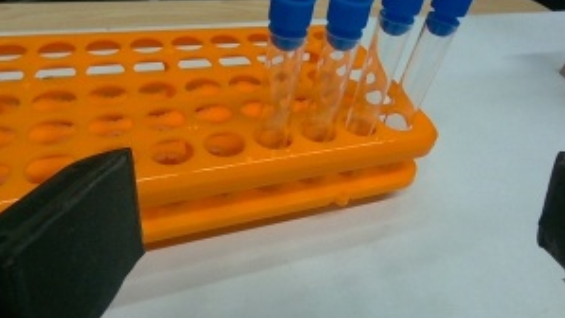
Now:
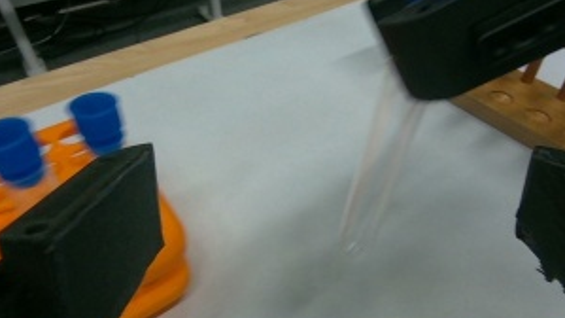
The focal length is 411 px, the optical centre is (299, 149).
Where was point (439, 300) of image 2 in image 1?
out of view
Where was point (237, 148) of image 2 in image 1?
[427, 99]
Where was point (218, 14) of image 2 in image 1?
hidden
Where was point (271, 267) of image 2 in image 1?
[469, 196]
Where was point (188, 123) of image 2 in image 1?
hidden
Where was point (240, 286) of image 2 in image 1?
[444, 202]
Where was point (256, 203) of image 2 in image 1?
[450, 145]
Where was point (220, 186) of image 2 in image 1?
hidden
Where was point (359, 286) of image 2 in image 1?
hidden
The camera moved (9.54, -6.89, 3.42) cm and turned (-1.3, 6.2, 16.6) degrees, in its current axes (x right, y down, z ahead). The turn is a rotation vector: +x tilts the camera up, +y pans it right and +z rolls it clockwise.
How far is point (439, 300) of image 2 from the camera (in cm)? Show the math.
In image 1: out of view, so can't triangulate
Depth ≈ 21.2 cm
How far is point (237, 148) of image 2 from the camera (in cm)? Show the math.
In image 1: (427, 99)
Lens distortion: small
With the camera's turn undone = (427, 99) rotated by (1.3, -6.2, -16.6) degrees = (360, 63)
Shift in x = 360 − 237 = 123 px
Pixels from centre = 360 − 299 = 61 px
Depth = (focal length × move right − pixels from centre × move ahead) / shift = (411 × 9.54 − 61 × 3.42) / 123 = (3920.94 − 208.62) / 123 = 3712.32 / 123 = 30.2 cm
